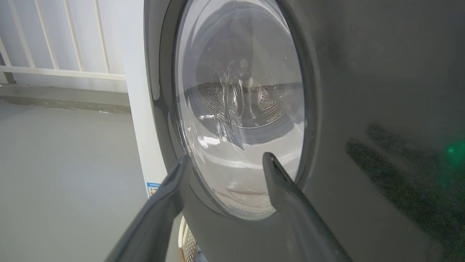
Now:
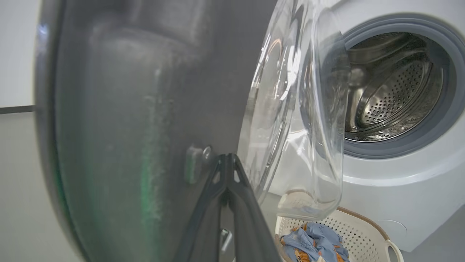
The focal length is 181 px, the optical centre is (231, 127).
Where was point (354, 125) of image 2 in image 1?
[253, 112]
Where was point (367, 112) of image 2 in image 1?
[260, 98]
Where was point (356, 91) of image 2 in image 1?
[247, 80]
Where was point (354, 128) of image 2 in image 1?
[253, 115]
